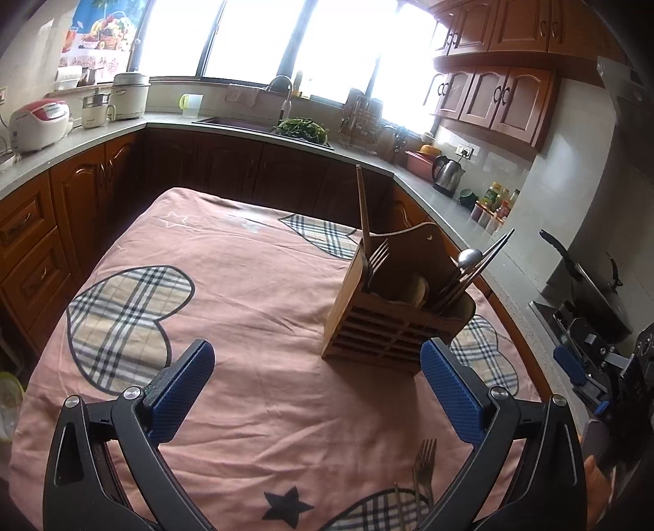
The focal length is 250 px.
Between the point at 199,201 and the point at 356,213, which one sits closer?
the point at 199,201

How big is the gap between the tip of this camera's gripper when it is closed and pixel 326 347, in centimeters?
17.1

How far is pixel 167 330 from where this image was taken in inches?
9.92

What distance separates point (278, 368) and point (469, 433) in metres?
0.234

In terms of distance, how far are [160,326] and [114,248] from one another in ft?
0.662

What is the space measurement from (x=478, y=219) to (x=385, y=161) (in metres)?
0.762

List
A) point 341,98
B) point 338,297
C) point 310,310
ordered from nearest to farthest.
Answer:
point 338,297, point 310,310, point 341,98

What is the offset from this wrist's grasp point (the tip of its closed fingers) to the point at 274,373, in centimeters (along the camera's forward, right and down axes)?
(12.8, -4.4, 8.1)

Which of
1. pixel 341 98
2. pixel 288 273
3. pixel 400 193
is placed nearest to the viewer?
pixel 288 273

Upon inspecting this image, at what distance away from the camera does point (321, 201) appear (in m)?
1.365

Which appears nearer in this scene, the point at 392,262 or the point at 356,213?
the point at 392,262

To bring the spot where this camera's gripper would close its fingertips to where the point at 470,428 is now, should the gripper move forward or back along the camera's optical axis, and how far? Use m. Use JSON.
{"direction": "back", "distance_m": 0.072}

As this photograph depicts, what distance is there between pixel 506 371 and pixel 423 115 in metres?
2.059

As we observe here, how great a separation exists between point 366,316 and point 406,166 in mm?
1694

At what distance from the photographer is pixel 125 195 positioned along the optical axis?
3.380ft

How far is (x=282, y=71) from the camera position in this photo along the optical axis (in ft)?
4.772

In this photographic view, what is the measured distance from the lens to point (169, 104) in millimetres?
1347

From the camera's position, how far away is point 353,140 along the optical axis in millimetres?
1504

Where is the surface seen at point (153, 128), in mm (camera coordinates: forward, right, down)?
(999, -872, -756)

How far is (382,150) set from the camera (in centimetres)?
155.8

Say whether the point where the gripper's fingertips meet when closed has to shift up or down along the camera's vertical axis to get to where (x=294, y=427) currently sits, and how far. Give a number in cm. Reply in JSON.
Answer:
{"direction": "down", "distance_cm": 12.4}

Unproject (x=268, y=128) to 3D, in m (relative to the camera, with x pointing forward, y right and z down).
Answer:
(1.391, -0.290, -0.873)

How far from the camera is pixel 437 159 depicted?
4.307ft

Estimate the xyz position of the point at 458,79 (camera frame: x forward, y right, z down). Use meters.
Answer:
(1.061, 0.903, -1.187)

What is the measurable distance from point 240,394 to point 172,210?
0.395 meters

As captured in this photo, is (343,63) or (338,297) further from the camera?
(343,63)

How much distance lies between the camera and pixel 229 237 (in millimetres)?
437
